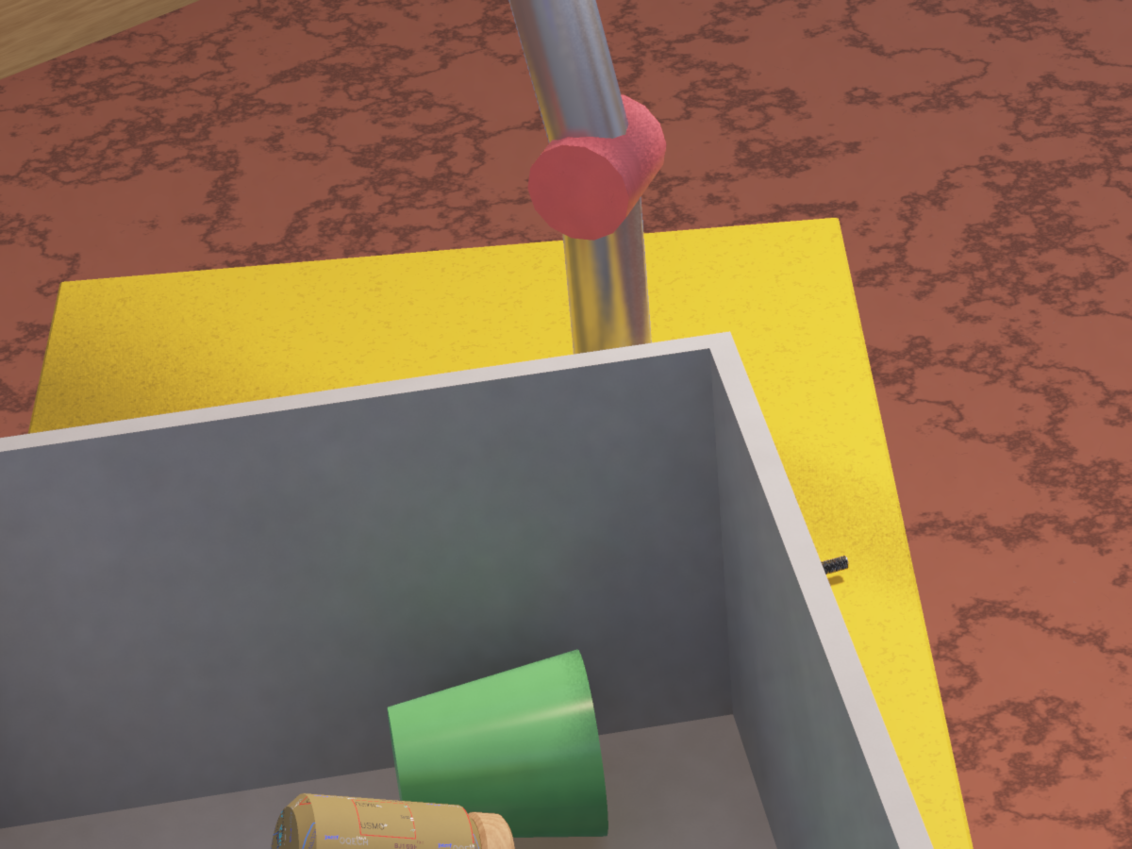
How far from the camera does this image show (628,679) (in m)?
1.603

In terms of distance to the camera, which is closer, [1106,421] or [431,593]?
[431,593]

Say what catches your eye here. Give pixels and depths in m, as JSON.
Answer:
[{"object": "cup", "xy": [508, 749], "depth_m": 1.498}]

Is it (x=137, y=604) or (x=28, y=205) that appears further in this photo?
(x=28, y=205)

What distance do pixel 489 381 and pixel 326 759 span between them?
0.750 feet

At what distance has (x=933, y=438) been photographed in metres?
3.172

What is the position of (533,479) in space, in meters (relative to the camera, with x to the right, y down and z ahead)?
(-0.016, 0.026, 1.533)

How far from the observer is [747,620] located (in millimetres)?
1518

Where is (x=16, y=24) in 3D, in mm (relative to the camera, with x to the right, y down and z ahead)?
(-692, -503, 4032)

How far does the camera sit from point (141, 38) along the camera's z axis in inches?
162.18

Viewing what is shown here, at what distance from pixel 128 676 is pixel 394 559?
14.3 cm

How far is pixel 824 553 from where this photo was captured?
1745 mm

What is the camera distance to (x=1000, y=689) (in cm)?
281.9

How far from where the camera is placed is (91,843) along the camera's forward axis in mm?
1577

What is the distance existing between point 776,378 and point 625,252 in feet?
0.679

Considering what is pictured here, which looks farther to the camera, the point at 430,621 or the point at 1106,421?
the point at 1106,421

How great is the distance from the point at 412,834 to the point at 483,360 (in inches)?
24.36

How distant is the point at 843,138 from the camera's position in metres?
3.731
